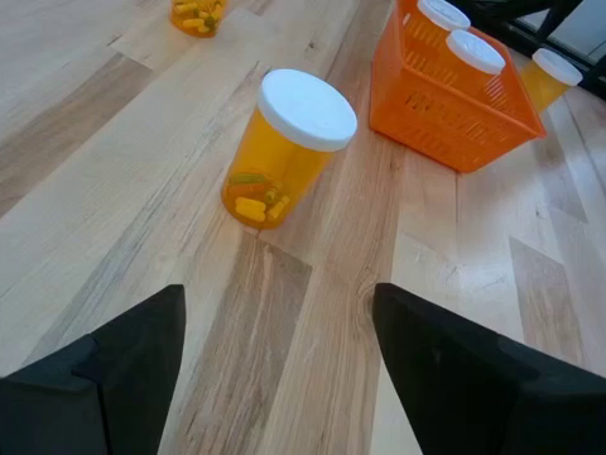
- I want a half-size crop that excludes the part of the orange basket at (463, 128). Which half do I discard, left or right?
- Right.
- Reading the photo left to right like a line of English text, do you come to the orange basket at (463, 128) before or after the photo's centre?
- After.
